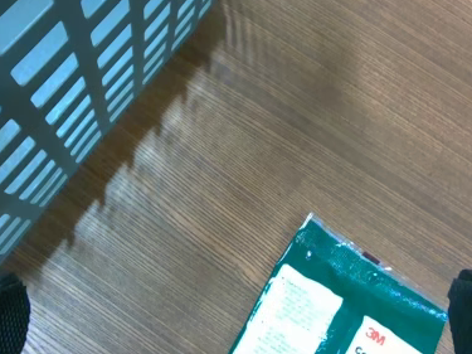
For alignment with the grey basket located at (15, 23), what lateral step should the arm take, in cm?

left: 7.1 centimetres

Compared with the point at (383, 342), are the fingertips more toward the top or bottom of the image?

top

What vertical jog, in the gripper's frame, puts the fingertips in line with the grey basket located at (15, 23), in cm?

up: 5.2 centimetres

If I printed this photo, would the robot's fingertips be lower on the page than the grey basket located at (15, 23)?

yes

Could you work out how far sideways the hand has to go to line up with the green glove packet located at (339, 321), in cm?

right: 7.2 centimetres

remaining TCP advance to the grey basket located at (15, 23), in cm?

6.1 centimetres

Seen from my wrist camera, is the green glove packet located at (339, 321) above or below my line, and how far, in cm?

down: 17.3 centimetres

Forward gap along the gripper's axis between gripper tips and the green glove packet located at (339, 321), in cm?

14.4 centimetres

